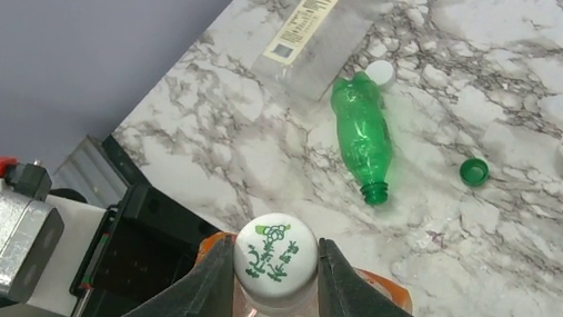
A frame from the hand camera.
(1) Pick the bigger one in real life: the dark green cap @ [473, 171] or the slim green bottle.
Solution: The slim green bottle.
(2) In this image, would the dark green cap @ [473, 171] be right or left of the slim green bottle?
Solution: Right.
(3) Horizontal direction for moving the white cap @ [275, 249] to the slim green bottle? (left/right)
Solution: Right.
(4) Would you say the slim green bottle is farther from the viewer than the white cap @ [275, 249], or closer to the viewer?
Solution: Farther.
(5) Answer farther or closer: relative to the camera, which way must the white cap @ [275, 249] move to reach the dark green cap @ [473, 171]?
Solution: Farther.
